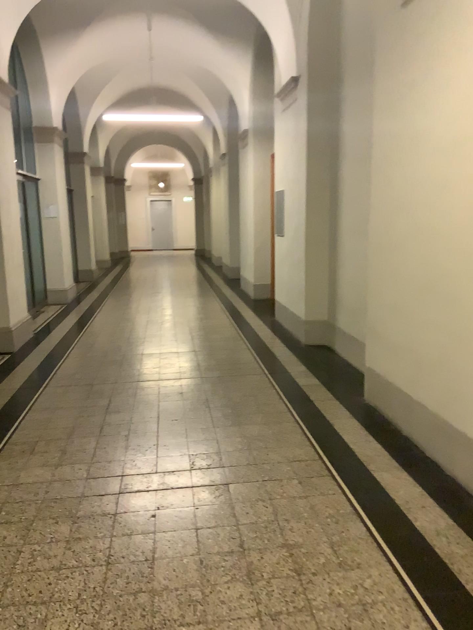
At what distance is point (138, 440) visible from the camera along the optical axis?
11.5ft

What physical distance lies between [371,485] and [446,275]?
48.6 inches

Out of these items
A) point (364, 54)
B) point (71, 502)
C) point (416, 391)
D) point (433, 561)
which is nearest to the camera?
point (433, 561)

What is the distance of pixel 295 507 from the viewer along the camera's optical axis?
2.69 meters

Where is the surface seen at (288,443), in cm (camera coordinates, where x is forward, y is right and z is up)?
(346, 35, -89)

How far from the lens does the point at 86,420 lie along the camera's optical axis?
3.85 m

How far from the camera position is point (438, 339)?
10.0ft

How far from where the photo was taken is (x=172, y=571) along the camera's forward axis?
221 centimetres

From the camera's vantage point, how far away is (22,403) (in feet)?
14.0

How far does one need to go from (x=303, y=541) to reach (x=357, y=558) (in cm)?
25

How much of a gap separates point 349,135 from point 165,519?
3.73 metres

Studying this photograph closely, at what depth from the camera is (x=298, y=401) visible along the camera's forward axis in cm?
423

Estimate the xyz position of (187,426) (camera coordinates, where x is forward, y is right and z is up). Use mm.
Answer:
(3754, -346, -844)

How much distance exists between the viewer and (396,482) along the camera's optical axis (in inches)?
114

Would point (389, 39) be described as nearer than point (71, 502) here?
No

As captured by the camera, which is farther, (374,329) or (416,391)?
(374,329)

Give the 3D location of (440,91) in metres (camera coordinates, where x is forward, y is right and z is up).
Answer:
(2.89, 1.13, 1.20)

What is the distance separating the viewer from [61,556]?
91.3 inches

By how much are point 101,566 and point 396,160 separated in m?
2.94

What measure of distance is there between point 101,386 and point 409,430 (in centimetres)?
260

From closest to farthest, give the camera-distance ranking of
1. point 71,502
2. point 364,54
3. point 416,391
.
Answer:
point 71,502
point 416,391
point 364,54

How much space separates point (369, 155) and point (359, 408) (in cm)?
216

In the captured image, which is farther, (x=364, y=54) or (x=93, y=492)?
(x=364, y=54)
